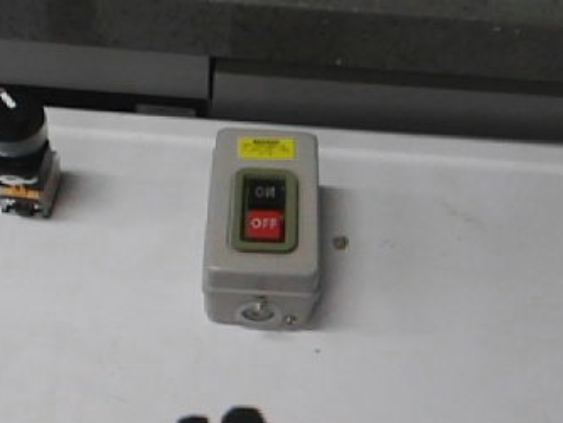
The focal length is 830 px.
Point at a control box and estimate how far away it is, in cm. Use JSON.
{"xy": [260, 253], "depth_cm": 40.9}
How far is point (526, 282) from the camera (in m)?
0.47
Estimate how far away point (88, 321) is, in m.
0.44
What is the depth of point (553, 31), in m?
0.45
